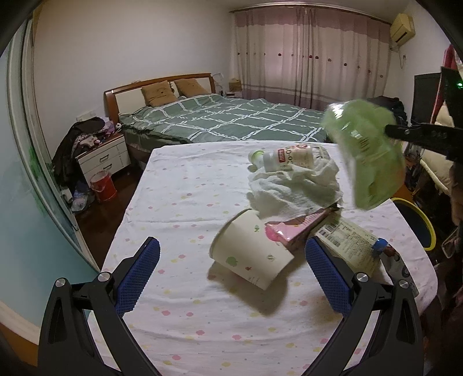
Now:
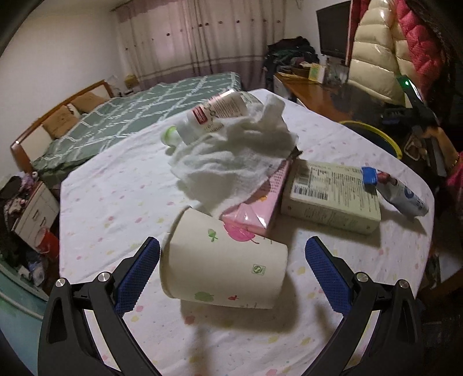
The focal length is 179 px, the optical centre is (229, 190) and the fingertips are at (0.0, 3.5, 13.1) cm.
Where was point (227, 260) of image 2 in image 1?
[257, 245]
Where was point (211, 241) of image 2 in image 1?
[254, 231]
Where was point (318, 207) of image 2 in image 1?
[329, 248]
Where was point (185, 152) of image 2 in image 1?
[263, 176]
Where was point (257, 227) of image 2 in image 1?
[283, 239]
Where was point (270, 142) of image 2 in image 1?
[318, 192]
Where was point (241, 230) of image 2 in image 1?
[273, 235]
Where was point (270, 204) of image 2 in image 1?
[298, 231]
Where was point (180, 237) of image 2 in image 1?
[240, 221]
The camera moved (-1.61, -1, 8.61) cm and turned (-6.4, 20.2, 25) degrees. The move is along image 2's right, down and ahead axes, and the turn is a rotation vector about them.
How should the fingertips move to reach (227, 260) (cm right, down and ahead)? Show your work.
Same point in image 1: (257, 245)
Lens distortion: small
Without the rotation = (257, 245) rotated by (6.4, -20.2, -25) degrees = (211, 221)
Shift in y = 221 − 260 = -39 px
Pixels from centre = 221 − 190 = 31 px
Depth = (focal length × move down − pixels from centre × move ahead) ÷ shift = (179 × (-1) − 31 × 8.61) ÷ (-39) = (-179 − 266.91) ÷ (-39) = -445.91 ÷ (-39) = 11.4 cm
Right of the camera ≈ -0.2 cm
Down from the camera ≈ 4.7 cm
From the fingertips = (right, down, depth) − fingertips = (-0.2, 4.7, 11.4) − (0.0, 3.5, 13.1) = (-0.2, 1.2, -1.7) cm
Is that point where the fingertips would close? yes
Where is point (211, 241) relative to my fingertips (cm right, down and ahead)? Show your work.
Same point in image 1: (254, 231)
Lens distortion: small
Without the rotation = (254, 231) rotated by (6.4, -20.2, -25) degrees = (203, 210)
Shift in y = 210 − 241 = -31 px
Pixels from centre = 210 − 190 = 20 px
Depth = (focal length × move down − pixels from centre × move ahead) ÷ shift = (179 × (-1) − 20 × 8.61) ÷ (-31) = (-179 − 172.2) ÷ (-31) = -351.2 ÷ (-31) = 11.3 cm
Right of the camera ≈ -1.2 cm
Down from the camera ≈ 3.4 cm
From the fingertips = (right, down, depth) − fingertips = (-1.2, 3.4, 11.3) − (0.0, 3.5, 13.1) = (-1.2, -0.1, -1.8) cm
Is that point where the fingertips would close? yes
